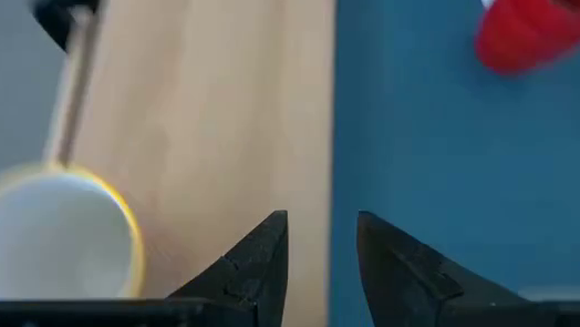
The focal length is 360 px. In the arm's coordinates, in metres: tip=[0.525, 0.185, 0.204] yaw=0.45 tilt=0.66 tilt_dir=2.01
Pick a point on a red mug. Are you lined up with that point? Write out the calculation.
Red mug: at (553, 10)
Spot straight below the gripper: (304, 256)
Offset right in the picture ≈ 0.174 m
Offset up in the picture ≈ 0.163 m
Picture right, in the arm's axes = (cos(yaw), sin(yaw)) = (cos(0.45), sin(0.45)) = (0.900, 0.435)
Picture up, in the arm's axes = (-sin(yaw), cos(yaw)) = (-0.435, 0.900)
Move = offset right × picture right + offset up × picture up = 0.174 × (0.900, 0.435) + 0.163 × (-0.435, 0.900) = (0.086, 0.222) m
New position = tip + move = (0.525, 0.185) + (0.086, 0.222) = (0.611, 0.407) m
Distance to move = √(0.086² + 0.222²) = 0.238 m
Lined up (within 0.02 m)? 0.238 ≥ 0.02, so no
